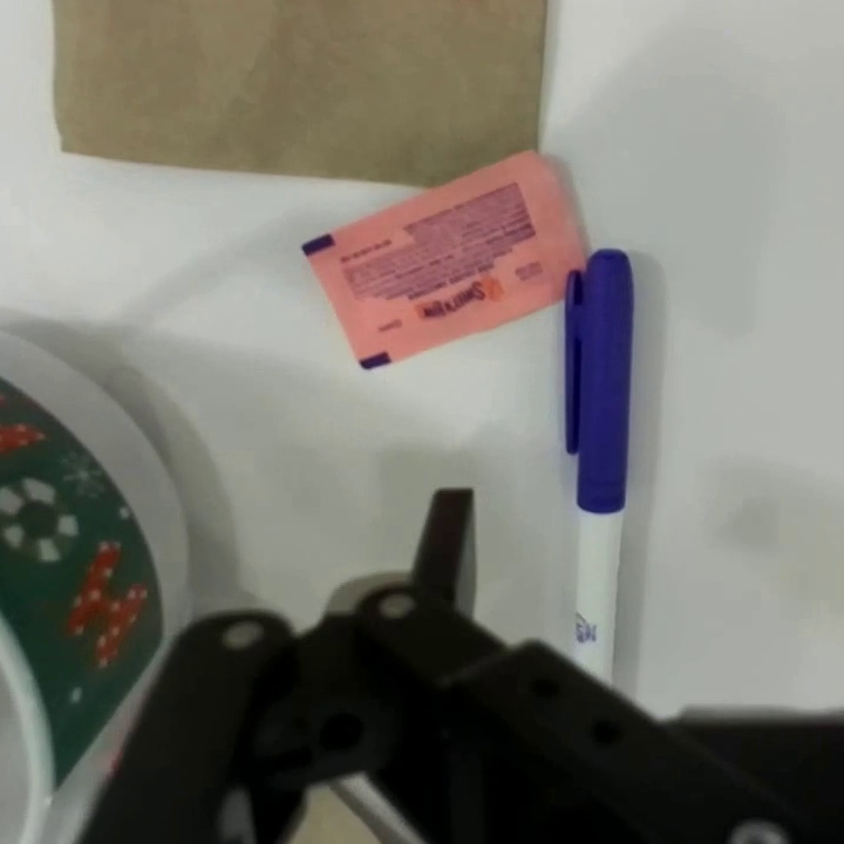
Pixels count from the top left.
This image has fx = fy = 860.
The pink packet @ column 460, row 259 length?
6.1 cm or so.

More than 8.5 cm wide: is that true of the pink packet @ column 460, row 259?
no

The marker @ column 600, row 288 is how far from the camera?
Its depth is about 19.7 cm.

